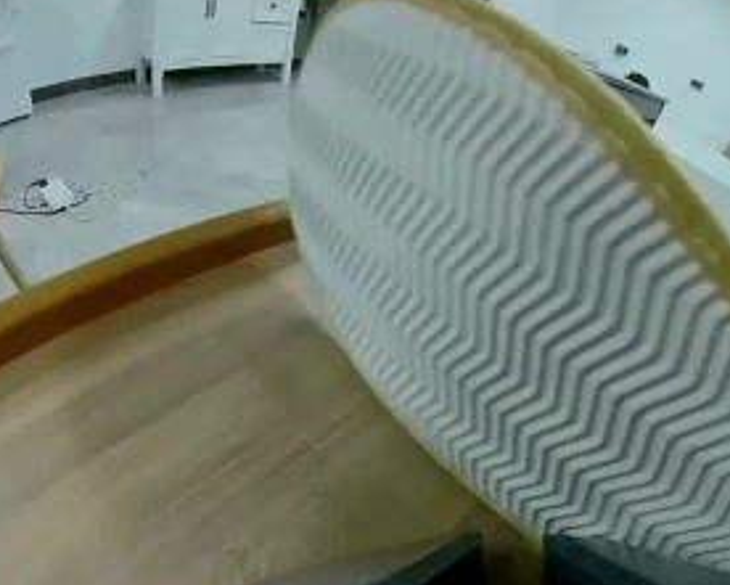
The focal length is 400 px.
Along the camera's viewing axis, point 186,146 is 1.9m out.
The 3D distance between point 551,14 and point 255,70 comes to 4.1m.
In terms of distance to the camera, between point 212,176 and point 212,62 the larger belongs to point 212,62.
